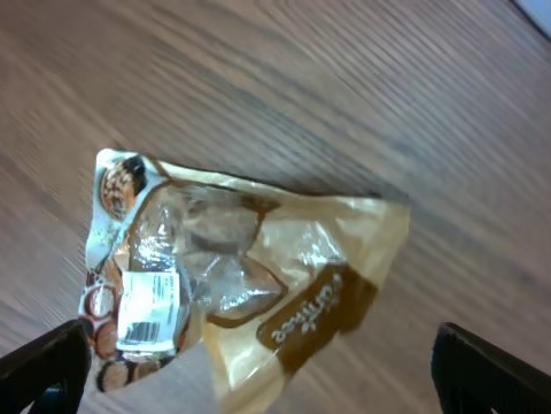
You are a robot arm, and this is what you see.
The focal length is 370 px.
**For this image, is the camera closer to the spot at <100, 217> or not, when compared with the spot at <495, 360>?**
No

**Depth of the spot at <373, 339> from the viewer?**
Approximately 25.5 cm.

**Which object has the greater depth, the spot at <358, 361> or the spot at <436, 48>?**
Probably the spot at <358, 361>.

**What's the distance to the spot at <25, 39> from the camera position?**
Maybe 24.9 cm.

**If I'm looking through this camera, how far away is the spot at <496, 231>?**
Its depth is about 23.3 cm.

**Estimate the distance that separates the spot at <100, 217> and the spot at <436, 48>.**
Close to 24.2 cm.

